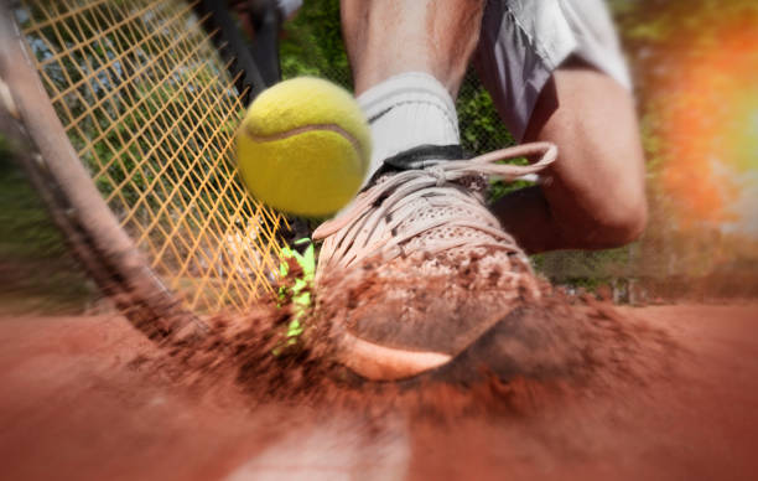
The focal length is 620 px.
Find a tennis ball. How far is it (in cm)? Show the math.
Position in the image: (304, 146)
Edge pixels: (302, 77), (305, 215)
Size in the image = sqrt((305 - 302)^2 + (215 - 77)^2) = 138 px
Actual size: about 6.7 cm
Depth = focal length * actual size / size in the image = 620 * 6.7 / 138 = 30.1 cm
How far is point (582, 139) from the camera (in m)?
0.350
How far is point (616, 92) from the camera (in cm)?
36.0
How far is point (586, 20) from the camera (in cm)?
34.8
